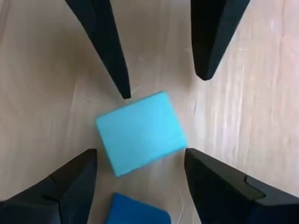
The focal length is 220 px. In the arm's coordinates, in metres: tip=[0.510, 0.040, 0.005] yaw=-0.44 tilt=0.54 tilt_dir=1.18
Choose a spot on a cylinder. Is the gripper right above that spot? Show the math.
Cylinder: at (136, 221)
Going straight down, the gripper lands at: (142, 157)
Offset right in the image ≈ -0.003 m
Offset up in the image ≈ -0.031 m
Image right, in the arm's axes = (cos(yaw), sin(yaw)) = (cos(-0.44), sin(-0.44)) = (0.905, -0.426)
Image up, in the arm's axes = (-sin(yaw), cos(yaw)) = (0.426, 0.905)
Move = offset right × image right + offset up × image up = -0.003 × (0.905, -0.426) + (-0.031) × (0.426, 0.905) = (-0.016, -0.027) m
Target = tip + move = (0.510, 0.040) + (-0.016, -0.027) = (0.494, 0.013) m
Length of the move = √((-0.016)² + (-0.027)²) = 0.031 m
Lined up (within 0.02 m)? 0.031 ≥ 0.02, so no
